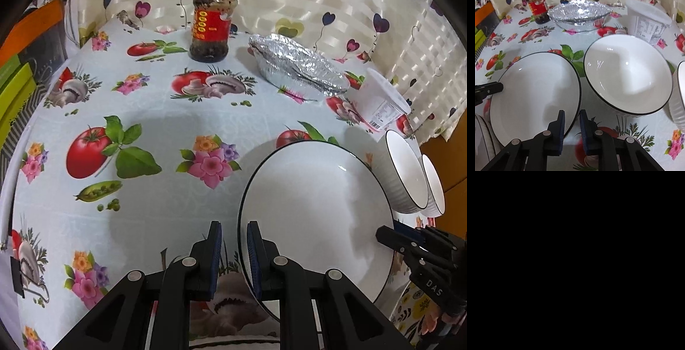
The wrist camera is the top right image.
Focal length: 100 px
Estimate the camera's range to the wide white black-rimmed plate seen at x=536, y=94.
6.7 inches
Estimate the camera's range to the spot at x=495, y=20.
15.0 inches
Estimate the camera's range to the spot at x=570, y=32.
9.7 inches
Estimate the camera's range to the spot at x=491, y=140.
4.0 inches
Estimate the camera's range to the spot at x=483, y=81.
8.6 inches
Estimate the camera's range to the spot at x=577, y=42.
8.8 inches
